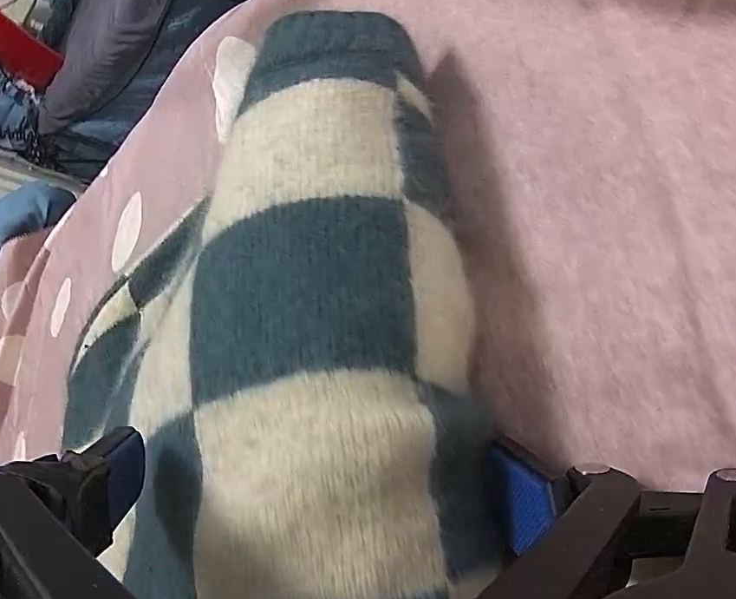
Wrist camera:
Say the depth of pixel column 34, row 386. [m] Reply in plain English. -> The estimated depth of pixel column 34, row 386 from the camera is 0.671 meters.
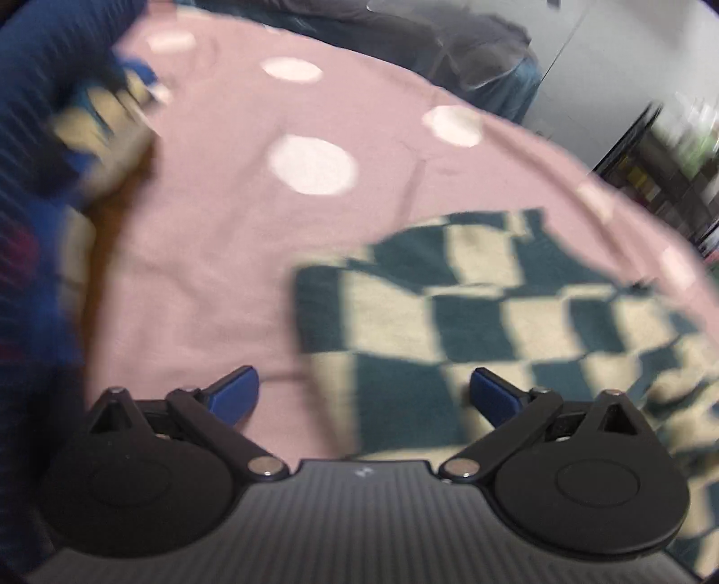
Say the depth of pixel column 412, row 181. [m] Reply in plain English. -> The estimated depth of pixel column 412, row 181 from the camera is 0.262 meters.
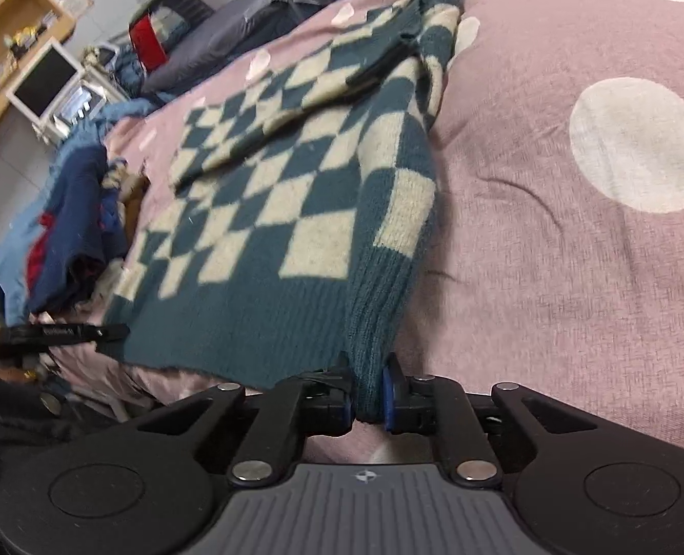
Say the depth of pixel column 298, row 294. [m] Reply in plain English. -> The estimated depth of pixel column 298, row 294 from the camera is 0.209 meters.
